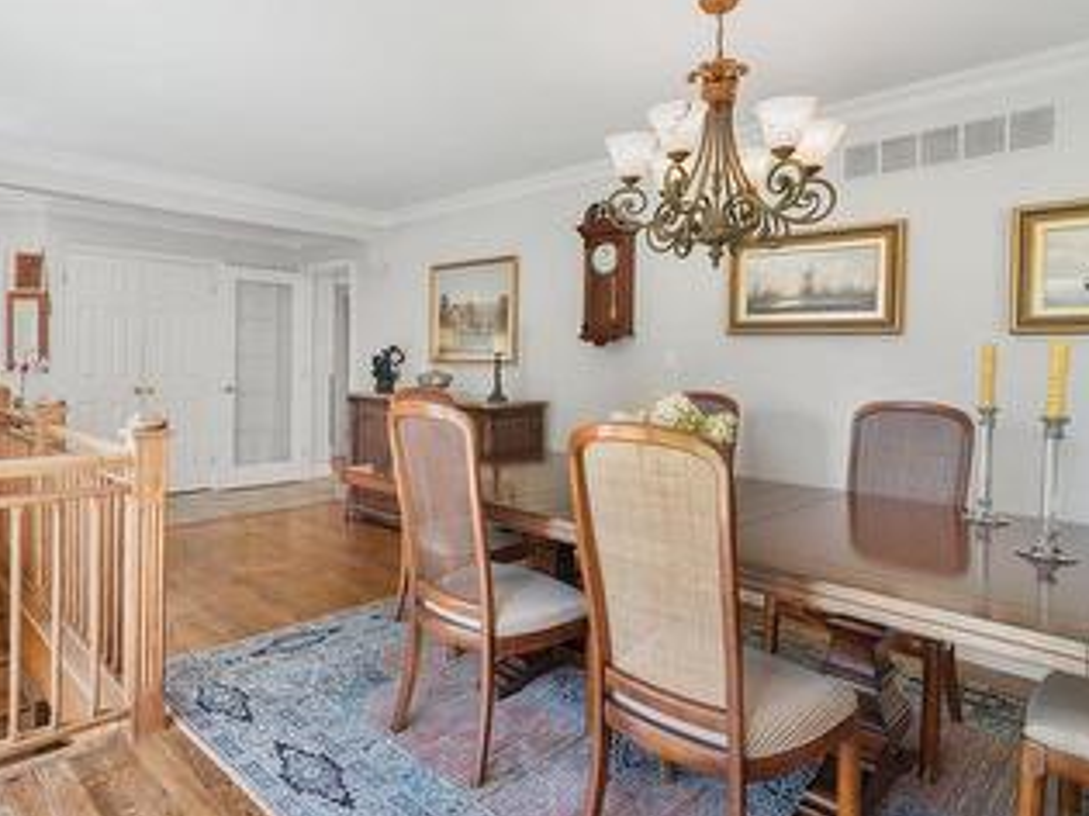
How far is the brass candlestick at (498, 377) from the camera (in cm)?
453.7
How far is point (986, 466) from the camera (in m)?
2.080
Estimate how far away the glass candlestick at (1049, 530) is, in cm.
181.4
